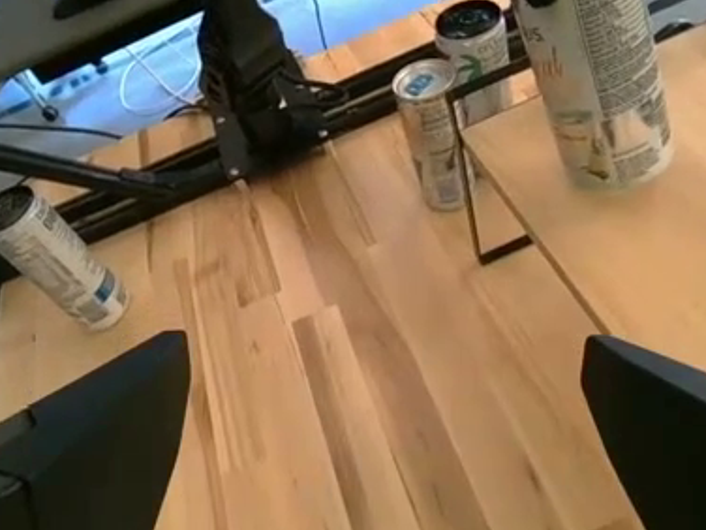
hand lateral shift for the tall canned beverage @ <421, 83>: Right: 2.0 inches.
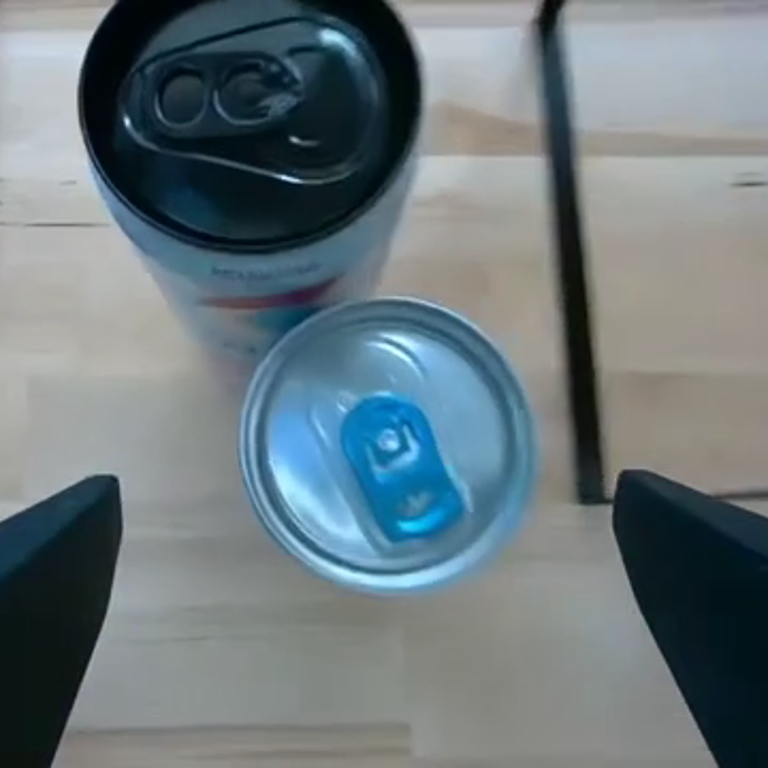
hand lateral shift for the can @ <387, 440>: Right: 0.2 inches.
